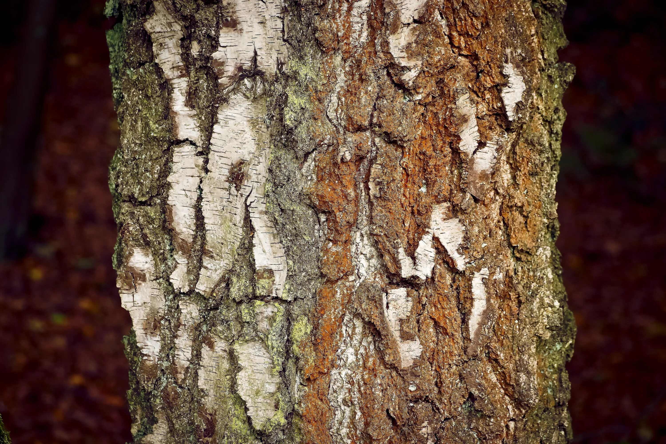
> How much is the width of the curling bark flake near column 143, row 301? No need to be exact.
Approx. 3 cm
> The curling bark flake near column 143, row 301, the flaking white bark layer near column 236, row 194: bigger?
The flaking white bark layer
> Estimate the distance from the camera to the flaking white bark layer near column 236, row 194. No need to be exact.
Approx. 42 cm
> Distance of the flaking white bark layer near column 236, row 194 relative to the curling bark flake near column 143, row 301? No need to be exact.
Approx. 11 cm
